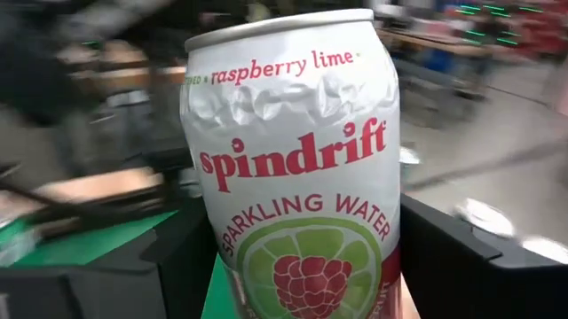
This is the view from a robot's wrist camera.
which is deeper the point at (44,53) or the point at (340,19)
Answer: point at (44,53)
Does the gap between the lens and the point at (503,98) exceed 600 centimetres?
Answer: no
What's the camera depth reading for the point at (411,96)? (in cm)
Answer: 388.8
